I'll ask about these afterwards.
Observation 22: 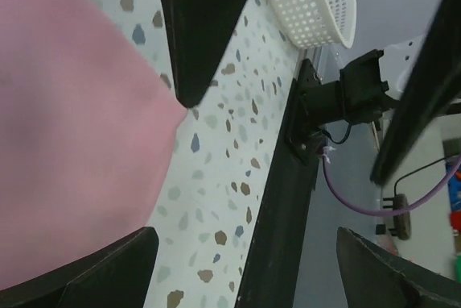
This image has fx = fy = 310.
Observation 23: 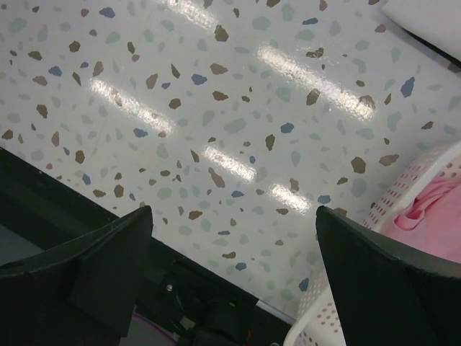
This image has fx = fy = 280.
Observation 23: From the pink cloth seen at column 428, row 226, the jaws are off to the left as seen in the photo.
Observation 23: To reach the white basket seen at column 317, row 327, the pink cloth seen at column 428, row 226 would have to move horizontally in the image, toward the left.
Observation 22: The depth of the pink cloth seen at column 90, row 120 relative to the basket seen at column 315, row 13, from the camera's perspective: closer.
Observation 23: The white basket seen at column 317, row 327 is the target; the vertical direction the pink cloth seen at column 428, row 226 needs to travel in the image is down.
